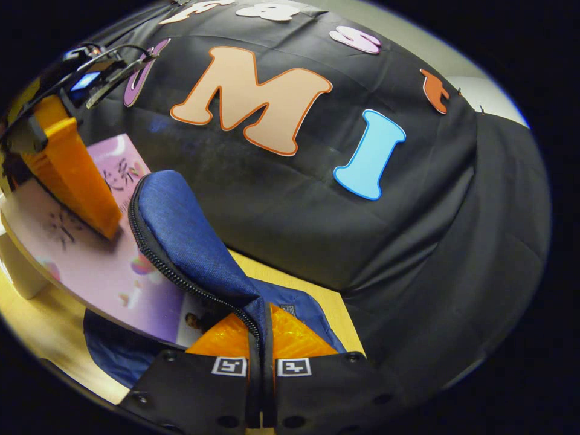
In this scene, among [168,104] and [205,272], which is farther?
[168,104]

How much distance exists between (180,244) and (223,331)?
0.064 meters

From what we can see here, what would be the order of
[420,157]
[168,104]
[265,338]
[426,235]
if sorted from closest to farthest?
1. [265,338]
2. [168,104]
3. [420,157]
4. [426,235]

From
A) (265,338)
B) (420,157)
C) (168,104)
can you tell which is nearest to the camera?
(265,338)

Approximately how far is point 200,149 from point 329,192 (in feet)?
1.272

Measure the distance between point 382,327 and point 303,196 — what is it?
29.78 inches

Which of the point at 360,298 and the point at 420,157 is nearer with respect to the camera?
the point at 420,157

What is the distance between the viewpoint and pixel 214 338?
8.0 centimetres

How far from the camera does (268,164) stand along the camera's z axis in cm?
49.3

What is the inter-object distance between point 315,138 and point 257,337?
0.513 meters

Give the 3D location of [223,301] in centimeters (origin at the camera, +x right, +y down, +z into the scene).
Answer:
(-3.8, 5.7, 9.8)

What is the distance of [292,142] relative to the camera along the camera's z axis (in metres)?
0.477

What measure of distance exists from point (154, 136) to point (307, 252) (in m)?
0.630

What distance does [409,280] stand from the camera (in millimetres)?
656

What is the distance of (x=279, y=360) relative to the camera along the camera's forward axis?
6.3cm

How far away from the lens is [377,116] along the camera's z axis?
1.539 feet

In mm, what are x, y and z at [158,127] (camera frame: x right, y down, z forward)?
(-378, -316, 414)

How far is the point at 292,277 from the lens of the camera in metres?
0.612

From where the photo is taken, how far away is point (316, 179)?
1.702 feet

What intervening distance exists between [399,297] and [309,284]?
0.440m

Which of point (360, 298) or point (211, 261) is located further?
point (360, 298)

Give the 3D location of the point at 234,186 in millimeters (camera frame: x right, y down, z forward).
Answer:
(-150, -98, 506)

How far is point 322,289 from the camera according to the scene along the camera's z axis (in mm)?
628
